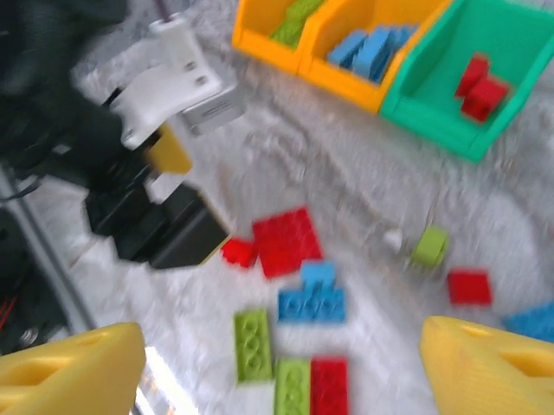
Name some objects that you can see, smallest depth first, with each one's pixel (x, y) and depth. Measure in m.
1. blue toy brick: [537, 323]; 0.287 m
2. red toy brick: [329, 376]; 0.291 m
3. green toy brick: [293, 382]; 0.301 m
4. red toy brick: [467, 286]; 0.308 m
5. green toy brick: [253, 344]; 0.313 m
6. green toy brick: [430, 250]; 0.314 m
7. blue toy brick: [315, 275]; 0.319 m
8. blue toy brick: [293, 306]; 0.321 m
9. red toy brick: [286, 239]; 0.353 m
10. red toy brick: [486, 95]; 0.380 m
11. green plastic bin: [518, 38]; 0.390 m
12. blue toy brick: [372, 55]; 0.396 m
13. red toy brick: [478, 68]; 0.397 m
14. orange plastic bin: [340, 17]; 0.429 m
15. blue toy brick: [342, 55]; 0.434 m
16. orange plastic bin: [256, 20]; 0.487 m
17. green toy brick: [289, 34]; 0.502 m

